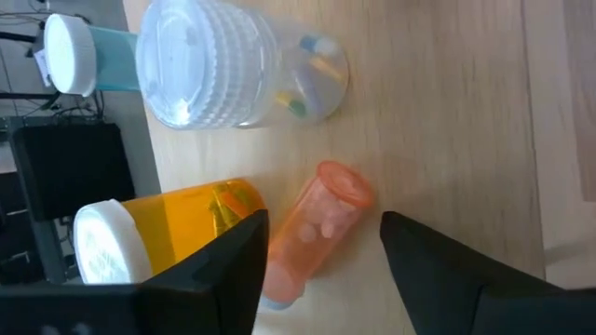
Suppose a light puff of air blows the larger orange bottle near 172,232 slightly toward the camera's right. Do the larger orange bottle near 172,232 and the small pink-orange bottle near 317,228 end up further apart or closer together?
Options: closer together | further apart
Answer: closer together
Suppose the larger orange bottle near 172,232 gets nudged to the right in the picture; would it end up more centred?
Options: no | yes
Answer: yes
